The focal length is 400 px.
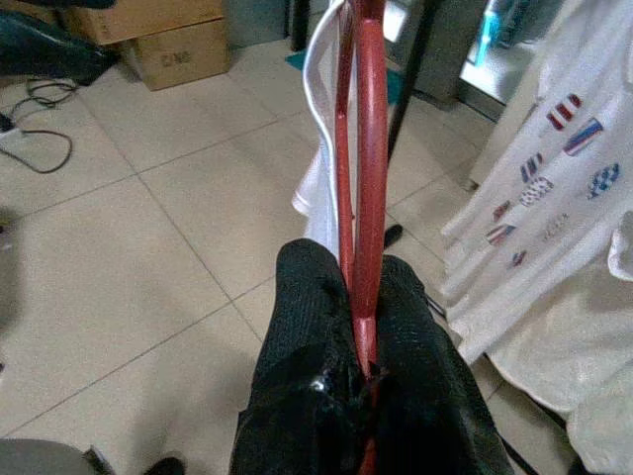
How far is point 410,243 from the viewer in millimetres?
1141

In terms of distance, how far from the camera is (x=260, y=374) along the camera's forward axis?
6.3 centimetres

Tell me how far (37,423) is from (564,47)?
110.7 centimetres

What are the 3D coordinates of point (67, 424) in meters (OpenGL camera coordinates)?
(-0.476, -0.367, -0.770)

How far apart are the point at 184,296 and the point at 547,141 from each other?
810mm

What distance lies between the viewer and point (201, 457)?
2.472ft

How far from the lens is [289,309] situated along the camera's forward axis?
68 mm

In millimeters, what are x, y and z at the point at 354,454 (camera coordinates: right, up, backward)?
(6, -34, -61)

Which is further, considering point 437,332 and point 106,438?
point 106,438

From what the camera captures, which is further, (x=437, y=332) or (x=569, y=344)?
(x=569, y=344)

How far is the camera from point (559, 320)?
0.56 meters

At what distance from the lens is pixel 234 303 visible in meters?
0.96

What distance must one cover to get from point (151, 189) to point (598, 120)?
1088mm

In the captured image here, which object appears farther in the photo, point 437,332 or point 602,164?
point 602,164

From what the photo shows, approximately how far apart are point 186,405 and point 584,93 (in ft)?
2.83

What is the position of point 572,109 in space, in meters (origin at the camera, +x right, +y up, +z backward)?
(0.351, 0.169, -0.546)

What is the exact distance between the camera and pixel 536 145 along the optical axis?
61.6 centimetres

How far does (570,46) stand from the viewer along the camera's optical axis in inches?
22.31

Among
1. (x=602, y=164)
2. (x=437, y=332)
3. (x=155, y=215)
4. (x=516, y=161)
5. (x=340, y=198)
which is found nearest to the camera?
(x=437, y=332)

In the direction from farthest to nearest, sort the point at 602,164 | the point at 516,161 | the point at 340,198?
the point at 516,161
the point at 602,164
the point at 340,198

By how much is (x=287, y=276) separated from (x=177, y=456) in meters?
0.83

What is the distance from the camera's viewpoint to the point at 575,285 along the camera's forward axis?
51.0 centimetres

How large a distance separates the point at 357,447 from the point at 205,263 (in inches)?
39.83
